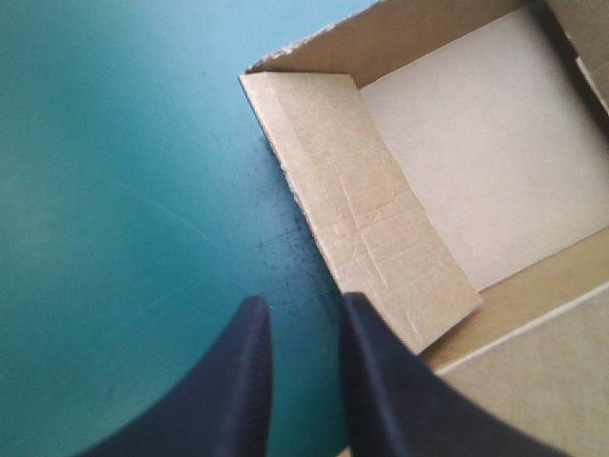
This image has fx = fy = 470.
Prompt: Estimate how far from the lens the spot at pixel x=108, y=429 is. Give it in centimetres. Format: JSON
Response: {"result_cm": 33.5}

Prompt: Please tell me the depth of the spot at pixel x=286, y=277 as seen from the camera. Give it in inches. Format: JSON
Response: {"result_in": 13.7}

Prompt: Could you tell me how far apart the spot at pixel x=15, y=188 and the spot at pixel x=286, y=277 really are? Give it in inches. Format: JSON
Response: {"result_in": 8.8}

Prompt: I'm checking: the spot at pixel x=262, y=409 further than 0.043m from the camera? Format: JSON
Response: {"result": true}

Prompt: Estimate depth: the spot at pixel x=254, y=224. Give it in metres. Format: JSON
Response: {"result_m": 0.355}

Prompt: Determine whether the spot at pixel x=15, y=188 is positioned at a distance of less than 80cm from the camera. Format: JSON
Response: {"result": true}

